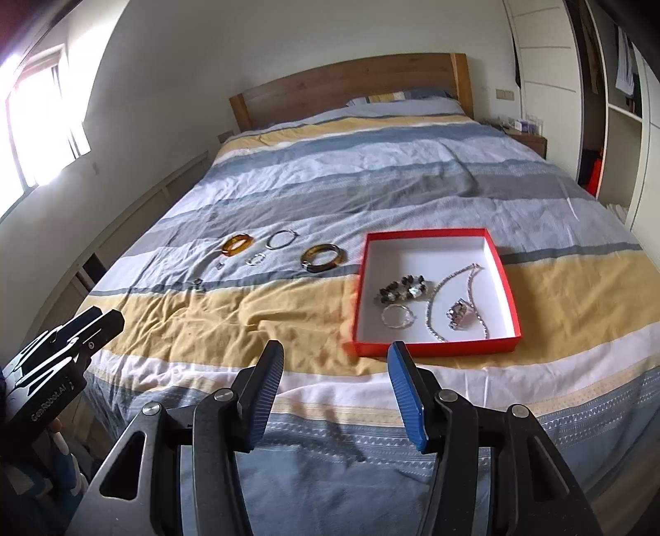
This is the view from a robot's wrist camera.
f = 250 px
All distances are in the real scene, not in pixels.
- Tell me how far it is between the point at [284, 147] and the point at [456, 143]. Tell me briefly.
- Just about 91.2cm.
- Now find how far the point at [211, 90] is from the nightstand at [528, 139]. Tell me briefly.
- approx 251.7cm
